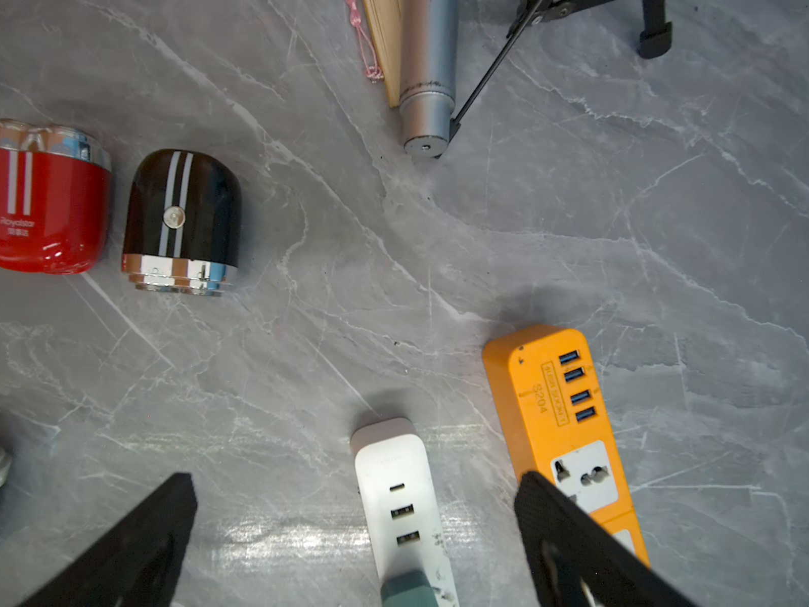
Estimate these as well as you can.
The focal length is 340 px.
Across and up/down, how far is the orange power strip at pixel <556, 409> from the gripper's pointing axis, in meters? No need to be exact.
The in-plane displacement from the gripper axis to the orange power strip at pixel <556, 409> amounts to 0.11 meters to the right and 0.05 meters down.
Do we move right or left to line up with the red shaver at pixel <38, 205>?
In the photo, the red shaver at pixel <38, 205> is found to the left of the gripper.
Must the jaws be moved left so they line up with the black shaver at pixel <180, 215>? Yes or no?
Yes.
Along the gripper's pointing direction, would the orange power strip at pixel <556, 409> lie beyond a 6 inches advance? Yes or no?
No.
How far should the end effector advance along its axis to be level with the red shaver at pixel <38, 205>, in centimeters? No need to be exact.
For the fingertips to be even with the red shaver at pixel <38, 205>, the arm must advance 10 centimeters.
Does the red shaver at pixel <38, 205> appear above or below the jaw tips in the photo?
In the photo, the red shaver at pixel <38, 205> is above the jaw tips.
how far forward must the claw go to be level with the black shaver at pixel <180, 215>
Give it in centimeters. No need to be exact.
Looking down the gripper's axis, the fingertips are behind the black shaver at pixel <180, 215> by 11 centimeters.
